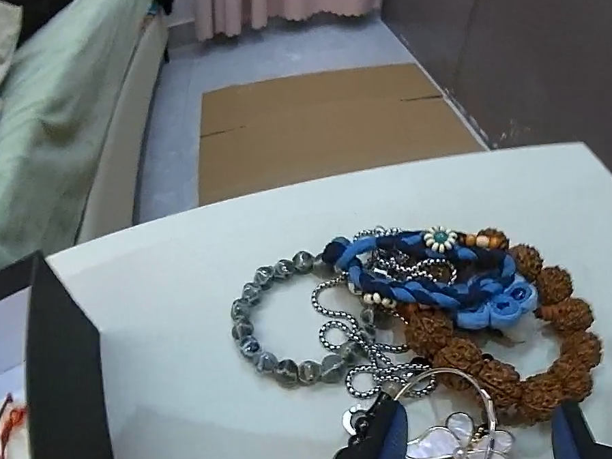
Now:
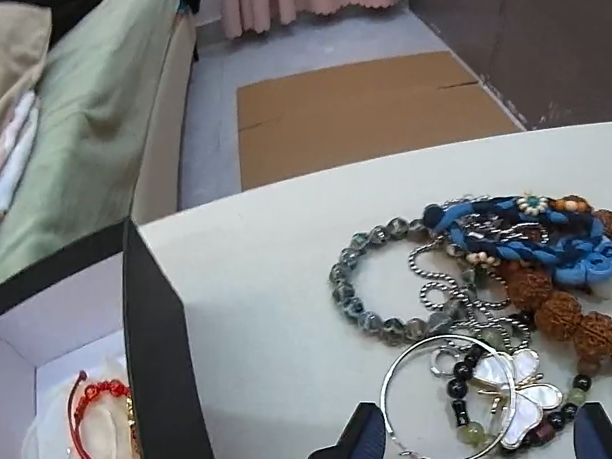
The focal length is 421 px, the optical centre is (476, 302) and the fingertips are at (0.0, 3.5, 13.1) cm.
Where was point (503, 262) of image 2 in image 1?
[399, 304]
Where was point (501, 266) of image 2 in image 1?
[398, 308]
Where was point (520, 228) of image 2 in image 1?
[426, 265]
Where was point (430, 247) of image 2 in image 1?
[334, 283]
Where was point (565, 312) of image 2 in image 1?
[462, 361]
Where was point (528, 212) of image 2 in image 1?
[435, 248]
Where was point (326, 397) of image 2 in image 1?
[222, 437]
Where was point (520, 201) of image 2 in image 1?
[427, 236]
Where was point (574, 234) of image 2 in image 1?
[487, 271]
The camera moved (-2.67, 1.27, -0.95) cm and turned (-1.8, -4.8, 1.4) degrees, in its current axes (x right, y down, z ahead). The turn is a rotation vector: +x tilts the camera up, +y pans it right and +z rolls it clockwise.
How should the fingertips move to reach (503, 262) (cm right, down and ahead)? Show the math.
Same point in image 1: (399, 304)
Lens distortion: small
Corrected for the turn = (399, 304) rotated by (1.8, 4.8, -1.4) degrees = (435, 292)
Shift in x = 435 − 503 = -68 px
Pixels from centre = 435 − 476 = -41 px
Depth = (focal length × move right − pixels from centre × move ahead) ÷ shift = (421 × (-2.67) − (-41) × (-0.95)) ÷ (-68) = (-1124.07 − 38.95) ÷ (-68) = -1163.02 ÷ (-68) = 17.1 cm
Right of the camera = (x − centre x) × depth ÷ focal length = (503 − 476) × 17.1 ÷ 421 = 1.1 cm
Down from the camera = (y − centre y) × depth ÷ focal length = (262 − 302) × 17.1 ÷ 421 = -1.6 cm
From the fingertips = (right, down, depth) − fingertips = (1.1, -1.6, 17.1) − (0.0, 3.5, 13.1) = (1.1, -5.1, 4.0) cm
Between the fingers? no
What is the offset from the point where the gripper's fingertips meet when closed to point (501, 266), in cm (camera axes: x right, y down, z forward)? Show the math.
Same point in image 1: (398, 308)
Lens distortion: small
Corrected for the turn = (398, 308) rotated by (1.8, 4.8, -1.4) degrees = (434, 296)
Shift in x = 434 − 501 = -67 px
Pixels from centre = 434 − 476 = -42 px
Depth = (focal length × move right − pixels from centre × move ahead) ÷ shift = (421 × (-2.67) − (-42) × (-0.95)) ÷ (-67) = (-1124.07 − 39.9) ÷ (-67) = -1163.97 ÷ (-67) = 17.4 cm
Right of the camera = (x − centre x) × depth ÷ focal length = (501 − 476) × 17.4 ÷ 421 = 1.0 cm
Down from the camera = (y − centre y) × depth ÷ focal length = (266 − 302) × 17.4 ÷ 421 = -1.5 cm
From the fingertips = (right, down, depth) − fingertips = (1.0, -1.5, 17.4) − (0.0, 3.5, 13.1) = (1.0, -5.0, 4.3) cm
Between the fingers? no
